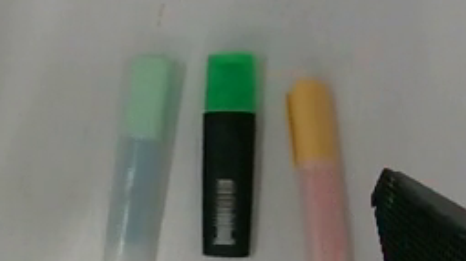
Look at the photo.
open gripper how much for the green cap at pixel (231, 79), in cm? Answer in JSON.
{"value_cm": 3}

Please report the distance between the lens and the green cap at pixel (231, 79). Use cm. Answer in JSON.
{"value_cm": 37}

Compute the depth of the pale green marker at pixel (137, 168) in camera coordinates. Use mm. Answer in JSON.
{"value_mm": 384}

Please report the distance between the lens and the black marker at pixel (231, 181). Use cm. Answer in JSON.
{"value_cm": 36}

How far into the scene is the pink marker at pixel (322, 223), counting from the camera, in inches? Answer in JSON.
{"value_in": 13}

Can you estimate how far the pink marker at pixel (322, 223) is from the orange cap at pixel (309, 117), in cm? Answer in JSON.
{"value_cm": 5}

